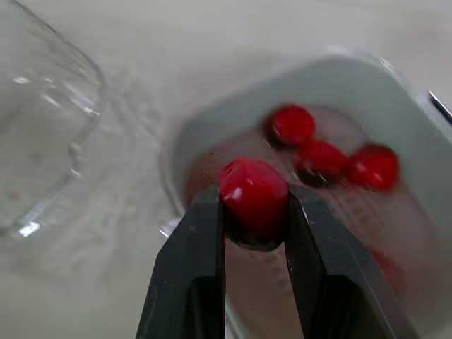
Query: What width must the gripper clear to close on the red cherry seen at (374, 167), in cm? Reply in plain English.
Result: The width of the red cherry seen at (374, 167) is 3.0 cm.
